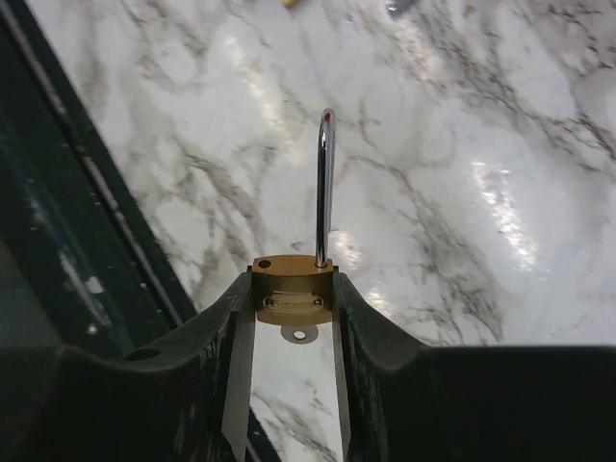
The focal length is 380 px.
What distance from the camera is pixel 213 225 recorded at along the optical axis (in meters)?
0.296

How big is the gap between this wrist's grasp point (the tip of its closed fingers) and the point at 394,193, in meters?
0.129

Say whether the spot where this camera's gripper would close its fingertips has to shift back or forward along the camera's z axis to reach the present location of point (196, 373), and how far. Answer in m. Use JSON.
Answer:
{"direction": "back", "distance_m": 0.077}

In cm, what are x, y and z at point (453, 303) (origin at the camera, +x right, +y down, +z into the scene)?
(9.8, 4.8, 25.7)

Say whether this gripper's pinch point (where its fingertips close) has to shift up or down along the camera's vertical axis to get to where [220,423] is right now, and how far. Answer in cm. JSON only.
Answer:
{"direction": "down", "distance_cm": 2.6}

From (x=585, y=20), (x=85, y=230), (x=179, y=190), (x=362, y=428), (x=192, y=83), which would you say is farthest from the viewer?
(x=85, y=230)

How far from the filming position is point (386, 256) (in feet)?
0.862

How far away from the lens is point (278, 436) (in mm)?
321

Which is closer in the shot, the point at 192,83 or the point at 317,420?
the point at 192,83

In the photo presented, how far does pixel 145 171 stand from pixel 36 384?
295 millimetres

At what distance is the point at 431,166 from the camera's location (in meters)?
0.242

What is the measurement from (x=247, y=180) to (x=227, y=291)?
166 millimetres

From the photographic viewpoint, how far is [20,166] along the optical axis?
33.7 cm

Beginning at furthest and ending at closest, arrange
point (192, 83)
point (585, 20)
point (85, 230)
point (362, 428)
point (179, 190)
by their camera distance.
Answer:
point (85, 230), point (179, 190), point (192, 83), point (585, 20), point (362, 428)

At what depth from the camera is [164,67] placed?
280mm

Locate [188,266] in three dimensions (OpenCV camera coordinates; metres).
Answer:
(-0.101, 0.027, 0.311)

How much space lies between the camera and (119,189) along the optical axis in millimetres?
317

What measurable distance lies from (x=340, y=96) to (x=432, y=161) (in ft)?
0.242

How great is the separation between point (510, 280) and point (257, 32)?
23.6cm

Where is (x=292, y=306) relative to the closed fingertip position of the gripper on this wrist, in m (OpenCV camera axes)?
(-0.001, 0.007, -0.010)

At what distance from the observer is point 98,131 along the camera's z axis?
0.308 meters

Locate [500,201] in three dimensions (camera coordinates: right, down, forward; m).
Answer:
(0.119, -0.020, 0.235)

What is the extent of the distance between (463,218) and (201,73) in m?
0.209

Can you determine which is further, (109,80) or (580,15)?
(109,80)

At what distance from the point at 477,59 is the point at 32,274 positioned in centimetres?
41.9

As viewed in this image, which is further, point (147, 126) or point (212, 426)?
point (147, 126)

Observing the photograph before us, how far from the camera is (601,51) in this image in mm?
205
